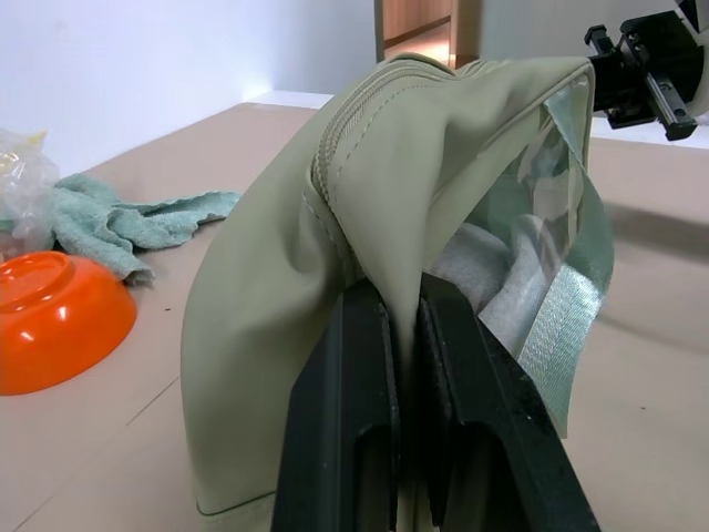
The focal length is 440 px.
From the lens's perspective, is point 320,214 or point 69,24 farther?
point 69,24

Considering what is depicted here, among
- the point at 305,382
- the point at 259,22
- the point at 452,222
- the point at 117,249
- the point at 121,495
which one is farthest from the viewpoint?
the point at 259,22

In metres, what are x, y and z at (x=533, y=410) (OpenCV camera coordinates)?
(0.024, 0.020, 0.059)

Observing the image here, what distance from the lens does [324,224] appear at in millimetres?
91

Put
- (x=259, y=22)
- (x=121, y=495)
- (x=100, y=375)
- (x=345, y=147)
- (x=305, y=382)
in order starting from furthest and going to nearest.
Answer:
1. (x=259, y=22)
2. (x=100, y=375)
3. (x=121, y=495)
4. (x=345, y=147)
5. (x=305, y=382)

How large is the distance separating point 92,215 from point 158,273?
0.081 m

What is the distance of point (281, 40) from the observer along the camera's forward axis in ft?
2.761

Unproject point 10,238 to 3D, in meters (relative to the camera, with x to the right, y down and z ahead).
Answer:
(-0.257, -0.021, 0.318)

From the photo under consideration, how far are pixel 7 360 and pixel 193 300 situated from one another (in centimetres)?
23.4

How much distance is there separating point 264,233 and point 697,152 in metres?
0.504

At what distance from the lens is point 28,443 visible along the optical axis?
0.235 metres

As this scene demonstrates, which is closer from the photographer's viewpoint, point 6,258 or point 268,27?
point 6,258

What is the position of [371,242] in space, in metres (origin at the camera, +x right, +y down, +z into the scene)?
(0.003, -0.005, 0.079)

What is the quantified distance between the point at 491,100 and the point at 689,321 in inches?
8.72

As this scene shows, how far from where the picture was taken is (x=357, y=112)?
3.85 inches

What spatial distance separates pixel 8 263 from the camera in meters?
0.289

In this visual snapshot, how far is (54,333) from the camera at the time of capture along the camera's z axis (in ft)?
0.873

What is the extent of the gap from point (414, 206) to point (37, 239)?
0.357m

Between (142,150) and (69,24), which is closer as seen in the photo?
(69,24)

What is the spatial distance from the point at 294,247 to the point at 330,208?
13mm

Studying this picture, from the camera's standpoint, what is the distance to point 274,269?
0.097 m

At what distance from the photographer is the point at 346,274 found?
0.091 metres

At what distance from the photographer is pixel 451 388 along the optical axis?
6.0 cm
